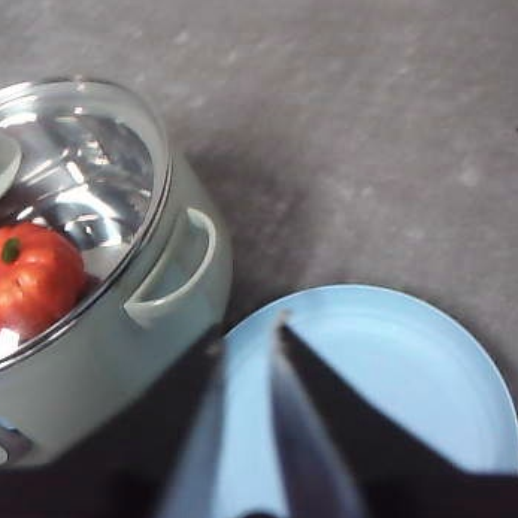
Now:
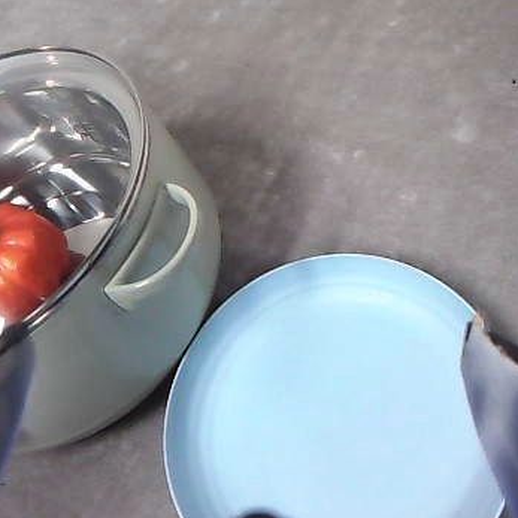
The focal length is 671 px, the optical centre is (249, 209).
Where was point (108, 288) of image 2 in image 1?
[127, 305]
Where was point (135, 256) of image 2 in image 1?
[153, 276]
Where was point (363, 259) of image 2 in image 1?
[372, 290]
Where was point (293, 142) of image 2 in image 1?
[304, 178]
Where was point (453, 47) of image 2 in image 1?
[460, 95]
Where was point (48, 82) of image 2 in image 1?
[77, 110]
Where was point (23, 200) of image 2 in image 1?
[42, 221]
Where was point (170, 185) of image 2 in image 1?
[191, 210]
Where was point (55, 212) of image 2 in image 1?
[72, 235]
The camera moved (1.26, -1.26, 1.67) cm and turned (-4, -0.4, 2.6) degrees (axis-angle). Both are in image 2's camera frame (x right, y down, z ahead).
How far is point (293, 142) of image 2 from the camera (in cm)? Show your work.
Same point in image 1: (304, 178)
Lens distortion: small
With the camera's turn undone = (304, 178) rotated by (4, 0.4, -2.6) degrees = (307, 128)
Parallax in x = 307 − 293 = 14 px
Pixels from centre = 307 − 249 = 58 px
Depth = (focal length × move right − pixels from centre × move ahead) ÷ parallax = (671 × 1.26 − 58 × 1.67) ÷ 14 = (845.46 − 96.86) ÷ 14 = 748.6 ÷ 14 = 53.5 cm
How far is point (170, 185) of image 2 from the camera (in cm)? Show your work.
Same point in image 1: (191, 210)
Lens distortion: small
With the camera's turn undone = (191, 210) rotated by (4, 0.4, -2.6) degrees = (195, 166)
Parallax in x = 195 − 170 = 25 px
Pixels from centre = 195 − 249 = -54 px
Depth = (focal length × move right − pixels from centre × move ahead) ÷ parallax = (671 × 1.26 − (-54) × 1.67) ÷ 25 = (845.46 − (-90.18)) ÷ 25 = 935.64 ÷ 25 = 37.4 cm
